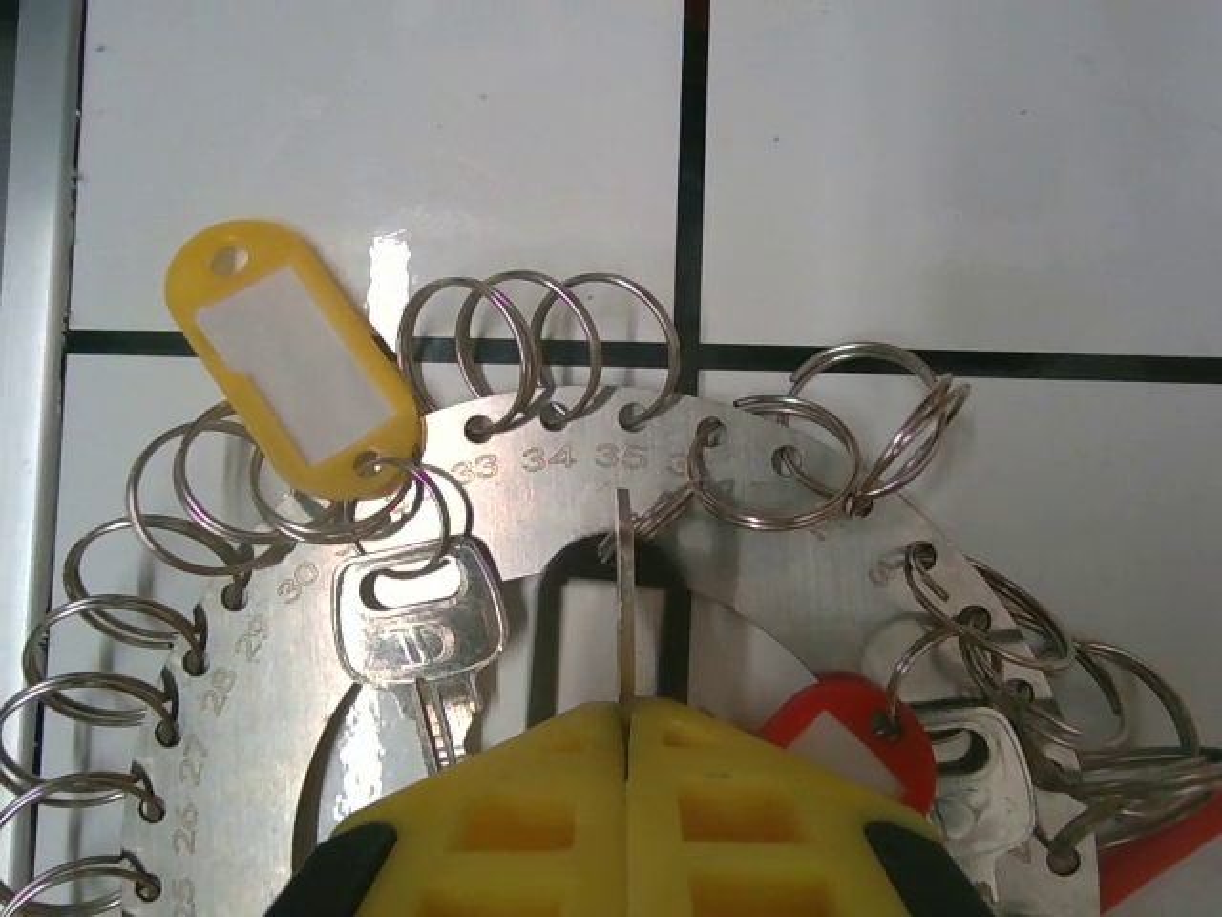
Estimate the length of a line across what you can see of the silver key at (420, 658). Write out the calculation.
Physical size ~ 2.4 cm
Opposite edges: (347, 673), (503, 643)
Size in the image = sqrt((503 - 347)**2 + (673 - 643)**2) = 159 px
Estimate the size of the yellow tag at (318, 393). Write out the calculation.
Physical size ~ 4.9 cm
Opposite edges: (208, 229), (383, 489)
Size in the image = sqrt((383 - 208)**2 + (489 - 229)**2) = 313 px
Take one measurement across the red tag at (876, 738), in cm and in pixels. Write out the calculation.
Physical size ~ 2.1 cm
Opposite edges: (791, 697), (934, 766)
Size in the image = sqrt((934 - 791)**2 + (766 - 697)**2) = 159 px
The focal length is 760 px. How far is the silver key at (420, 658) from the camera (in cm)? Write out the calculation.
Depth = focal length * physical size / size in the image = 760 * 2.4 / 159 = 11.5 cm
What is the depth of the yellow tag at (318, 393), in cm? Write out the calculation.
Depth = focal length * physical size / size in the image = 760 * 4.9 / 313 = 11.9 cm
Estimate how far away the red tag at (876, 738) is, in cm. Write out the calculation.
Depth = focal length * physical size / size in the image = 760 * 2.1 / 159 = 10.0 cm
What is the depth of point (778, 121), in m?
0.113
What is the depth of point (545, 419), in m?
0.113
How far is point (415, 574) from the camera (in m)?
0.112
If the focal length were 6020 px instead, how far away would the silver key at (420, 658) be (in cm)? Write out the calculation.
Depth = focal length * physical size / size in the image = 6020 * 2.4 / 159 = 90.9 cm
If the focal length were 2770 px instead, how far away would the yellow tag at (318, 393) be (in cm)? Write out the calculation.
Depth = focal length * physical size / size in the image = 2770 * 4.9 / 313 = 43.4 cm
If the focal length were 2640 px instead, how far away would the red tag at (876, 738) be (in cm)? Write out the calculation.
Depth = focal length * physical size / size in the image = 2640 * 2.1 / 159 = 34.9 cm
